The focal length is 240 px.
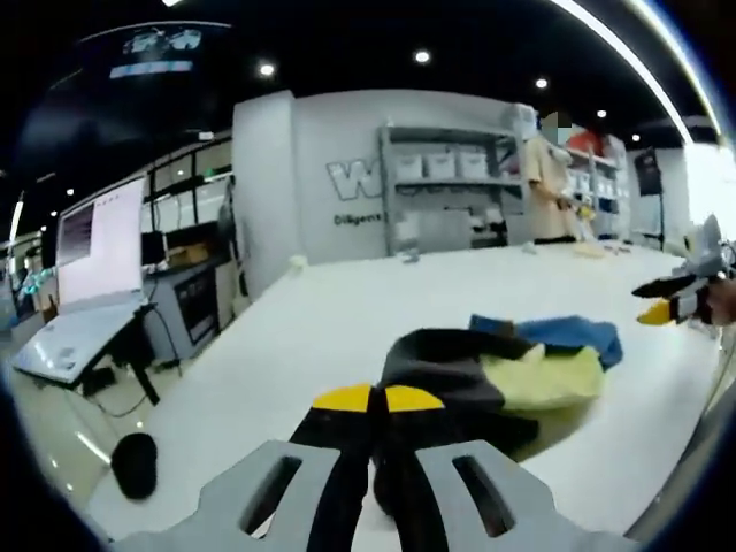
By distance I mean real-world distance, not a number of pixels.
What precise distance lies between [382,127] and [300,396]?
2287mm

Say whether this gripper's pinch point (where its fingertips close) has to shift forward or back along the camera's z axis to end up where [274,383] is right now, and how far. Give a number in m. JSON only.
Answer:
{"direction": "forward", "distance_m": 0.187}

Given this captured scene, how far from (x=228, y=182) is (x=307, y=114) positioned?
4.086ft

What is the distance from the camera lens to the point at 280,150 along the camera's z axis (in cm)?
224.2

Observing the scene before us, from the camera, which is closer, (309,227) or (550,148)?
(550,148)

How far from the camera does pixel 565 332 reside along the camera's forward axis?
26.7 centimetres

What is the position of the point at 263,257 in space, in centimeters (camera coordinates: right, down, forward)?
(-118.9, -20.7, 248.0)

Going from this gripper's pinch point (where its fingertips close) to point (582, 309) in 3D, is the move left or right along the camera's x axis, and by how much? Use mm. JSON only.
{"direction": "right", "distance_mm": 472}

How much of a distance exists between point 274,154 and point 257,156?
0.205 m

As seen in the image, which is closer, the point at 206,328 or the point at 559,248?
the point at 559,248

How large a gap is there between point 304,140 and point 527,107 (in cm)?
274.1

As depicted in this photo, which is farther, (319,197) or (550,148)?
(319,197)

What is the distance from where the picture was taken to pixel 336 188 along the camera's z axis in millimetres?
2651

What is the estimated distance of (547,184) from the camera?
3.883 ft

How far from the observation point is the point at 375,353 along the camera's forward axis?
38.0 cm

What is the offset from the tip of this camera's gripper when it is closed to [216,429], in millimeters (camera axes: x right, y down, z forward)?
(-187, 136, 84)

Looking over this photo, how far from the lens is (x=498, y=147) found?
8.733ft

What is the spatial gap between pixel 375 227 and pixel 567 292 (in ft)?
7.920

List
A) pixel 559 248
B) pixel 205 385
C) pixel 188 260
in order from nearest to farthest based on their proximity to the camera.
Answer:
pixel 205 385 → pixel 559 248 → pixel 188 260

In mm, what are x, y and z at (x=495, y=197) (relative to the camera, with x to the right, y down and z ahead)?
(1594, -1030, 2806)

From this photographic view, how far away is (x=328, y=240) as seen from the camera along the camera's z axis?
277.2 cm

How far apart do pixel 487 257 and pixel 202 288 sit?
7.545 ft

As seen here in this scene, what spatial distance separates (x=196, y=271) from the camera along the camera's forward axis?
177.5 cm

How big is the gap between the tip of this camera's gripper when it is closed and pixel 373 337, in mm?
313

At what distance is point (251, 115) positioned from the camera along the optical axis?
210.1 centimetres

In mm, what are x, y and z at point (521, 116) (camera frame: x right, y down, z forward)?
(1739, -1867, 2022)

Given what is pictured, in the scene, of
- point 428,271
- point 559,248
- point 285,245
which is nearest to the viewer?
point 428,271
